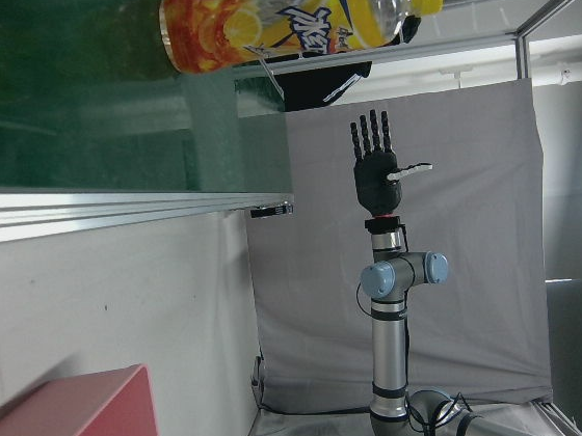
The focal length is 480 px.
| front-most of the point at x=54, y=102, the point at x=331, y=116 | the point at x=54, y=102 |
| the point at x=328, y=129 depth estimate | 1.53 metres |
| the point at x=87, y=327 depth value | 0.59 metres |
